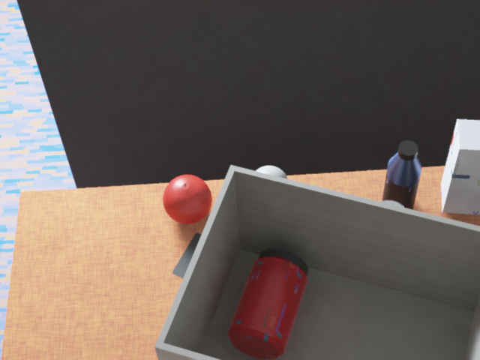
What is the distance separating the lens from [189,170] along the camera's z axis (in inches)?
83.08

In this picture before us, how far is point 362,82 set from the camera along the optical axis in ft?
6.20

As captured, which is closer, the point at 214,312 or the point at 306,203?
the point at 306,203

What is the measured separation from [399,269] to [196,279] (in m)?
0.33

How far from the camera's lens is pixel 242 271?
56.74 inches

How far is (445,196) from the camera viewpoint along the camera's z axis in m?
1.47

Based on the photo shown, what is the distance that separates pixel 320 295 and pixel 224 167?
2.448 feet

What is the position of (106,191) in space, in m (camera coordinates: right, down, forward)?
(-0.231, 0.020, 1.546)

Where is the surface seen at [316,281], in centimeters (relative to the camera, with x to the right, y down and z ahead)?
(12.2, 16.2, 142.5)

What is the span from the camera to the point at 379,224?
1.28 m

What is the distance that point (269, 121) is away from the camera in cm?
197.6

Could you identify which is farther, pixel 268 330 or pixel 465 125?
pixel 465 125

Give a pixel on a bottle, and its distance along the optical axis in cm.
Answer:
(403, 175), 139.7 cm

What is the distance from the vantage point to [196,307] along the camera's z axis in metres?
1.26

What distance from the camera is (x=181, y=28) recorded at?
5.689 ft

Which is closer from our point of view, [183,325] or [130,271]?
[183,325]

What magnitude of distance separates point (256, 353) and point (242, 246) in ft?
0.64
